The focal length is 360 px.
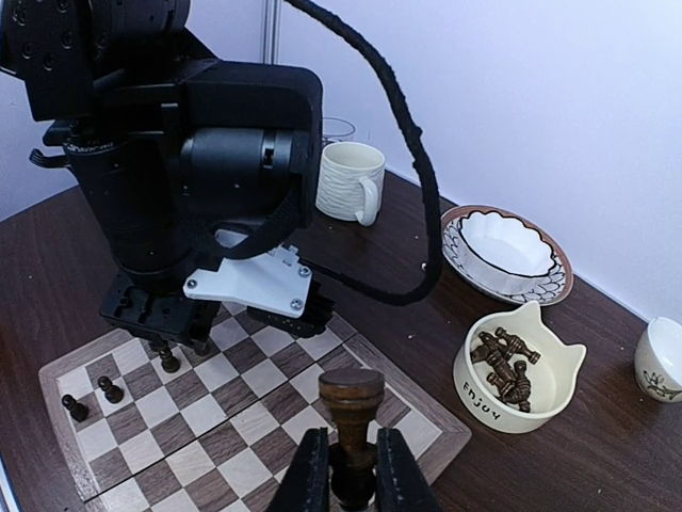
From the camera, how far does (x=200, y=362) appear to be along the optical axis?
0.953 ft

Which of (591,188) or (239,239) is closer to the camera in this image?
(239,239)

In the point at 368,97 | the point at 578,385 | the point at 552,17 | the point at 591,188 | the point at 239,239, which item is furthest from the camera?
the point at 368,97

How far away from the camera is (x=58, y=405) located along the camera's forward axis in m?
0.23

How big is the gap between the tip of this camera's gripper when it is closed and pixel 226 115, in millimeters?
120

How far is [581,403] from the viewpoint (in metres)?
0.32

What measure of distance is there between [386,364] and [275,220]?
217 millimetres

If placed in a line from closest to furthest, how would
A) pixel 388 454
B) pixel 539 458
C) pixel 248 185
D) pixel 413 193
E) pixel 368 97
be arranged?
pixel 388 454 < pixel 248 185 < pixel 539 458 < pixel 413 193 < pixel 368 97

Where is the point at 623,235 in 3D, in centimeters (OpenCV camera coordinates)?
(42.4, -2.7, 43.9)

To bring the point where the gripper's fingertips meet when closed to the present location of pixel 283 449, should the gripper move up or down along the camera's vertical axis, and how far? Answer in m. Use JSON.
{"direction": "down", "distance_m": 0.094}

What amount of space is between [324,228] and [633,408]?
18.68 inches

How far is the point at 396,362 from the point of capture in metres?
0.35

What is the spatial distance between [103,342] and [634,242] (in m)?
0.69

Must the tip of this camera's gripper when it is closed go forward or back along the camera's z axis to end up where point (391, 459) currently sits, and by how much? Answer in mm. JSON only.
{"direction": "back", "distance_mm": 18}

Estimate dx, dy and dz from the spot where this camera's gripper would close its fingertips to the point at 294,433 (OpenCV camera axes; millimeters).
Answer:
(-42, 85, 163)

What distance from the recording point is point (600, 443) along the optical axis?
28.0 centimetres

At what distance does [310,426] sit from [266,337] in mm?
95

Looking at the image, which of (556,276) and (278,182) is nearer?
(278,182)

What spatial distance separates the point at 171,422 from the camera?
0.795 ft

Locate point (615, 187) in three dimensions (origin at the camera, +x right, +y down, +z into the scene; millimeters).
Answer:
(394, -96, 423)

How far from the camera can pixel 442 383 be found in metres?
0.33

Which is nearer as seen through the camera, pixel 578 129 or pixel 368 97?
pixel 578 129

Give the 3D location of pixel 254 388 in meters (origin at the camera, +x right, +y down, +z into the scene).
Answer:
(-0.076, 0.113, 0.280)

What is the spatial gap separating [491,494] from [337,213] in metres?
0.40

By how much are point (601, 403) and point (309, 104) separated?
427 millimetres

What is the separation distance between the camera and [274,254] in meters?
0.23

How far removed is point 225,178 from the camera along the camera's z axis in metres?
0.13
